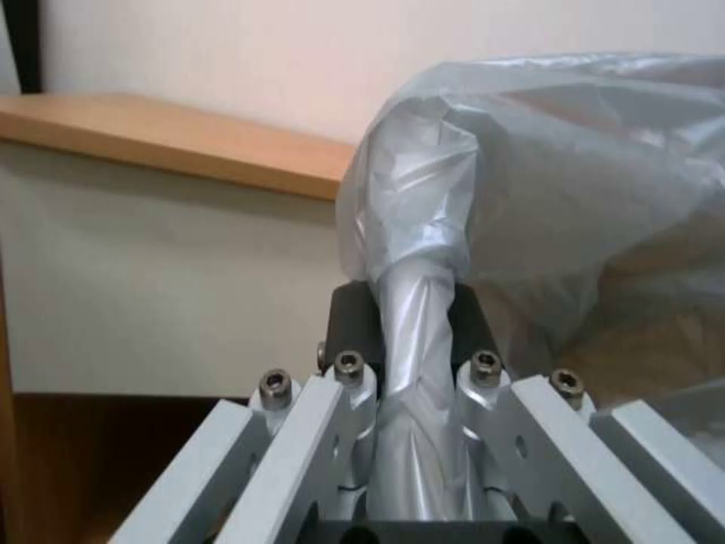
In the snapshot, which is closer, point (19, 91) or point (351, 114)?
point (19, 91)

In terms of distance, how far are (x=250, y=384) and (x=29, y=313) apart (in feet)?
0.527

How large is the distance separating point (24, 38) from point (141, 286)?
392mm

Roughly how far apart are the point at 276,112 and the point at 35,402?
40.7 cm

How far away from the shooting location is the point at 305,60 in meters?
0.570

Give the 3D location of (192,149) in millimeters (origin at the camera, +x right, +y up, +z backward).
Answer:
(-117, 63, -252)

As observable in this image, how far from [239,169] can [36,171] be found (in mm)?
128

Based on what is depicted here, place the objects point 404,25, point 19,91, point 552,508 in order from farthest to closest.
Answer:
point 404,25, point 19,91, point 552,508

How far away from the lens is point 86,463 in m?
0.432

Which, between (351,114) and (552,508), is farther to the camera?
(351,114)

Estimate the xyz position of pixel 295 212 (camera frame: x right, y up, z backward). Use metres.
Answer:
(-0.053, 0.034, -0.286)

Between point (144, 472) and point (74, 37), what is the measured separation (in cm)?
45.5

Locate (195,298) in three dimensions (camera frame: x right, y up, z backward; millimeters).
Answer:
(-131, -16, -287)

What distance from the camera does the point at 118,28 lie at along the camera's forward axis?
50.0 cm

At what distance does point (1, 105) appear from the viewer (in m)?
0.230

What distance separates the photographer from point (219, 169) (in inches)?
9.87

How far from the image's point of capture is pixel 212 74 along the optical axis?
542mm

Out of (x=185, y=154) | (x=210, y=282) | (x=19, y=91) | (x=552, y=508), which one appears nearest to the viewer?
(x=552, y=508)

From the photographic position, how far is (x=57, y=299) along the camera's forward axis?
0.262m

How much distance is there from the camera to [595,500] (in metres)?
0.061

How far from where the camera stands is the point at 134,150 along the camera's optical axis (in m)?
0.237

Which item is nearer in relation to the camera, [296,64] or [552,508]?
[552,508]

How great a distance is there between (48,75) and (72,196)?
1.224 feet
